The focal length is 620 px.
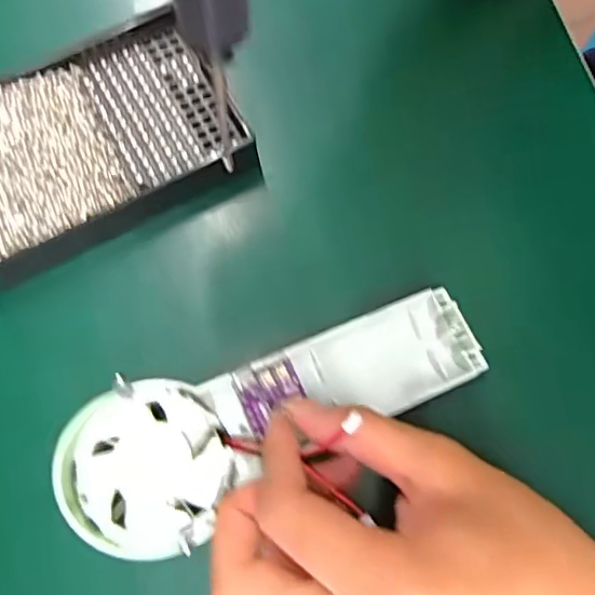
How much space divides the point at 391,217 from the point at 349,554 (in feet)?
0.744

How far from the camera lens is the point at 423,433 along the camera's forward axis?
0.738ft

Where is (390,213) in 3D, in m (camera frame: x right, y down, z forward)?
(0.055, -0.050, 0.368)

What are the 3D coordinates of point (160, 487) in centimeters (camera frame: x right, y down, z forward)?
(-5.0, 6.9, 22.4)

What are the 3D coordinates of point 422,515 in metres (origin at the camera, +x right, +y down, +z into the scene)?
(0.040, 0.070, 0.198)

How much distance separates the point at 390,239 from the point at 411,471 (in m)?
0.183

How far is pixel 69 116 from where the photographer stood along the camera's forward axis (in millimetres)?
296

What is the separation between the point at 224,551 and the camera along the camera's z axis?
0.210 meters

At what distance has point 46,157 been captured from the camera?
0.941 feet

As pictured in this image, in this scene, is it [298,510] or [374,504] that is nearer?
[298,510]

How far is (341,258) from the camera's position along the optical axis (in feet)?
1.219

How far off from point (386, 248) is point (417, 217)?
0.026 m

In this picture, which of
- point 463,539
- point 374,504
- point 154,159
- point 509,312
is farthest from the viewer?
point 509,312

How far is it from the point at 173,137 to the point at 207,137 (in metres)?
0.017

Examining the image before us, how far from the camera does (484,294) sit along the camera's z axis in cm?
35.1

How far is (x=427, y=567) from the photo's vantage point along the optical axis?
0.587 feet

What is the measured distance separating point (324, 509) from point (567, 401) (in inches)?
6.85

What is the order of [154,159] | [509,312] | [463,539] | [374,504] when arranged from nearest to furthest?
[463,539]
[374,504]
[154,159]
[509,312]

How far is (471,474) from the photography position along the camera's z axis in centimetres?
21.1

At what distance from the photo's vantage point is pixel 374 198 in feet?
1.208

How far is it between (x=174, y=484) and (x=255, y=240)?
0.182 m

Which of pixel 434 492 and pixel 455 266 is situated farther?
pixel 455 266

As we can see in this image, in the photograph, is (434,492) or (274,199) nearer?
(434,492)
